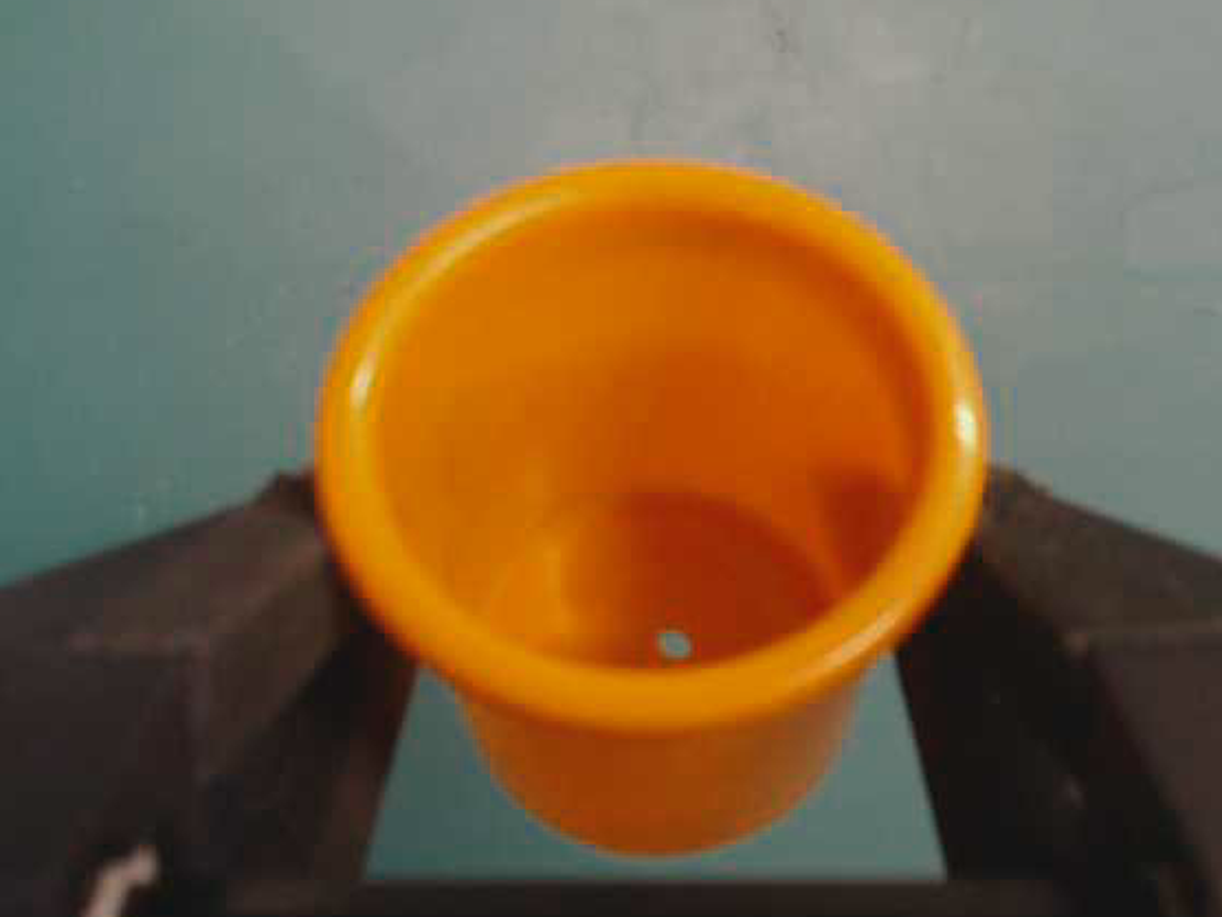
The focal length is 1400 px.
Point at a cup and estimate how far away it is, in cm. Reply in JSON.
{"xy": [649, 465], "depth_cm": 15.5}
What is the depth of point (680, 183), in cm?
13.0
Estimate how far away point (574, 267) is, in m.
0.135
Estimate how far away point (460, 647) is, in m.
0.104
